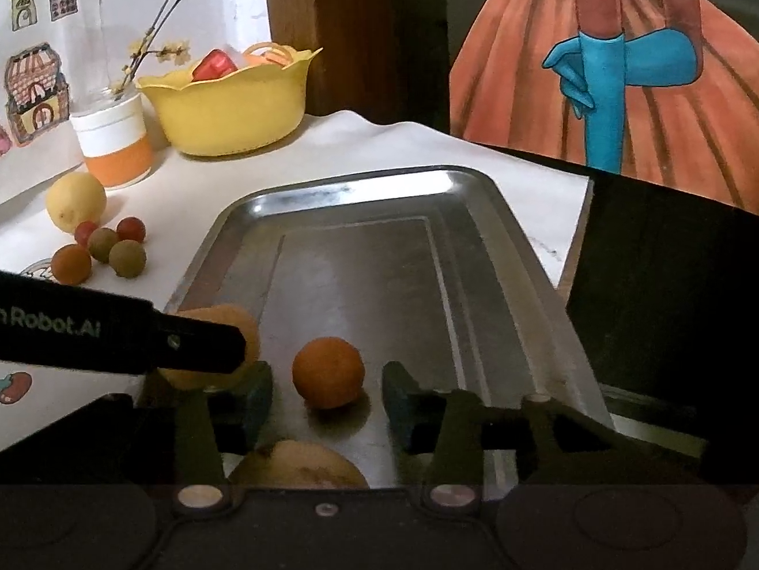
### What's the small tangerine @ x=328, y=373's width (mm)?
29 millimeters.

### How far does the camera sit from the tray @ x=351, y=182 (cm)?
32 centimeters.

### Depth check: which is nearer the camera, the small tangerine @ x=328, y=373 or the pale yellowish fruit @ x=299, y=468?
The pale yellowish fruit.

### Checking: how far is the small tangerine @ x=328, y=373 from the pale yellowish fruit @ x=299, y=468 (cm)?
6 centimeters.

